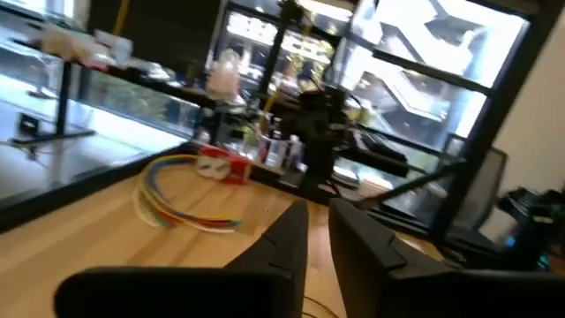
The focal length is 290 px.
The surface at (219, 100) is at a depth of 7.0 feet.
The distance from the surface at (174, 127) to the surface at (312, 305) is 12.1 feet.
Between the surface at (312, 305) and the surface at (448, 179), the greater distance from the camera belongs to the surface at (448, 179).
